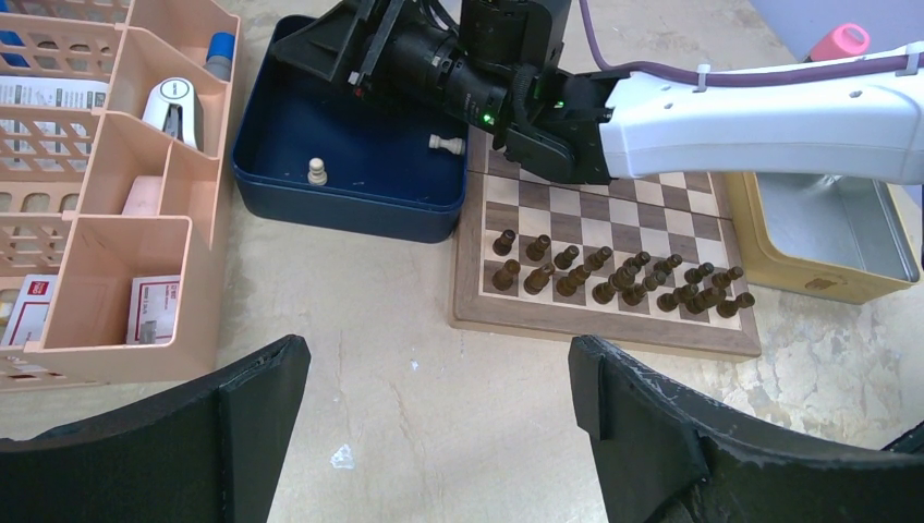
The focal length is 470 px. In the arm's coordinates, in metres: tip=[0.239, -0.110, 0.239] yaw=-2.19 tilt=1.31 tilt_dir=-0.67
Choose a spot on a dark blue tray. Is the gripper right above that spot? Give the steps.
Dark blue tray: pixel (386, 209)
Where the gripper would land: (390, 438)
Gap right in the picture ≈ -0.021 m
Gap up in the picture ≈ 0.163 m
Picture right, in the arm's axes = (cos(yaw), sin(yaw)) = (cos(-2.19), sin(-2.19)) = (-0.580, -0.814)
Picture up, in the arm's axes = (-sin(yaw), cos(yaw)) = (0.814, -0.580)
Move = gap right × picture right + gap up × picture up = -0.021 × (-0.580, -0.814) + 0.163 × (0.814, -0.580) = (0.145, -0.077) m
Goal = tip + move = (0.239, -0.110) + (0.145, -0.077) = (0.384, -0.187) m
Distance to move = √(0.145² + (-0.077)²) = 0.164 m
Lined up (within 0.02 m)? 0.164 ≥ 0.02, so no
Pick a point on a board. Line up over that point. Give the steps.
Board: pixel (659, 215)
Where the gripper would land: (390, 438)
Gap right in the picture ≈ 0.247 m
Gap up in the picture ≈ 0.214 m
Picture right, in the arm's axes = (cos(yaw), sin(yaw)) = (cos(-2.19), sin(-2.19)) = (-0.580, -0.814)
Picture up, in the arm's axes = (-sin(yaw), cos(yaw)) = (0.814, -0.580)
Move = gap right × picture right + gap up × picture up = 0.247 × (-0.580, -0.814) + 0.214 × (0.814, -0.580) = (0.031, -0.325) m
Goal = tip + move = (0.239, -0.110) + (0.031, -0.325) = (0.270, -0.435) m
Distance to move = √(0.031² + (-0.325)²) = 0.326 m
Already lined up (within 0.02 m)? 0.326 ≥ 0.02, so no
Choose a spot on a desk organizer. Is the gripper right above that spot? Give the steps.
Desk organizer: pixel (113, 43)
Where the gripper would land: (390, 438)
Gap right in the picture ≈ -0.235 m
Gap up in the picture ≈ 0.262 m
Picture right, in the arm's axes = (cos(yaw), sin(yaw)) = (cos(-2.19), sin(-2.19)) = (-0.580, -0.814)
Picture up, in the arm's axes = (-sin(yaw), cos(yaw)) = (0.814, -0.580)
Move = gap right × picture right + gap up × picture up = -0.235 × (-0.580, -0.814) + 0.262 × (0.814, -0.580) = (0.350, 0.039) m
Goal = tip + move = (0.239, -0.110) + (0.350, 0.039) = (0.589, -0.071) m
Distance to move = √(0.350² + 0.039²) = 0.352 m
Lined up (within 0.02 m)? 0.352 ≥ 0.02, so no
